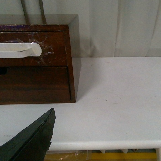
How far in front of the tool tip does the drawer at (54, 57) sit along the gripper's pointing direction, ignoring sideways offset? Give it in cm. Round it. The drawer at (54, 57): 22cm.
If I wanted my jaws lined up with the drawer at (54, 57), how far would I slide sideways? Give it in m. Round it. That's 0.11m left.
